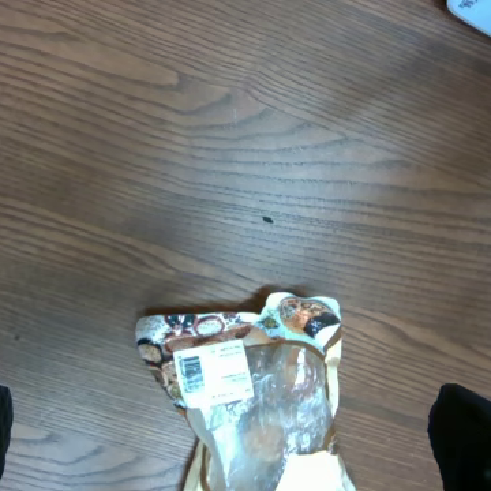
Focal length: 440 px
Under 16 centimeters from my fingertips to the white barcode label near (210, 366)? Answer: No
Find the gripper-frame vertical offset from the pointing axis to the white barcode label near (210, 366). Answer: 13.7 centimeters down
